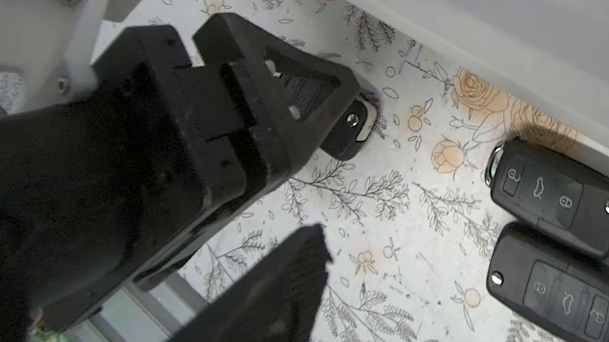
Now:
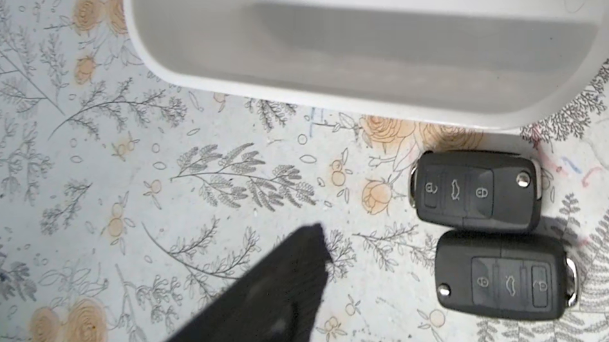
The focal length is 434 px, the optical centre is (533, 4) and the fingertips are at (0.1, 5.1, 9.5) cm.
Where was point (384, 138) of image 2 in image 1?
[472, 104]
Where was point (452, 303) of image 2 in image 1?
[500, 294]
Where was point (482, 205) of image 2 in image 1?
[562, 214]
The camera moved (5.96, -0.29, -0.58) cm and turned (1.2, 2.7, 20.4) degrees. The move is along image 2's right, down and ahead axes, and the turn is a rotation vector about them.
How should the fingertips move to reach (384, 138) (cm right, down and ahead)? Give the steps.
In image 1: (472, 104)
Lens distortion: small
Corrected for the turn = (472, 104) rotated by (-1.2, -2.7, -20.4) degrees = (492, 133)
Shift in x = 492 − 384 = 108 px
Pixels from centre = 492 − 533 = -41 px
Depth = (focal length × move right − pixels from centre × move ahead) ÷ shift = (434 × 5.96 − (-41) × (-0.58)) ÷ 108 = (2586.64 − 23.78) ÷ 108 = 2562.86 ÷ 108 = 23.7 cm
Right of the camera ≈ -8.2 cm
Down from the camera ≈ 6.9 cm
Offset = (right, down, depth) − fingertips = (-8.2, 6.9, 23.7) − (0.1, 5.1, 9.5) = (-8.3, 1.8, 14.2) cm
Between the fingers? no
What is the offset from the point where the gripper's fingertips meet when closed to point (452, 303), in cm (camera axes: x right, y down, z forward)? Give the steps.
In image 1: (500, 294)
Lens distortion: small
Corrected for the turn = (500, 294) rotated by (-1.2, -2.7, -20.4) degrees = (586, 304)
Shift in x = 586 − 452 = 134 px
Pixels from centre = 586 − 533 = 53 px
Depth = (focal length × move right − pixels from centre × move ahead) ÷ shift = (434 × 5.96 − 53 × (-0.58)) ÷ 134 = (2586.64 − (-30.74)) ÷ 134 = 2617.38 ÷ 134 = 19.5 cm
Right of the camera ≈ -3.7 cm
Down from the camera ≈ 12.5 cm
Offset = (right, down, depth) − fingertips = (-3.7, 12.5, 19.5) − (0.1, 5.1, 9.5) = (-3.8, 7.4, 10.0) cm
Between the fingers? no
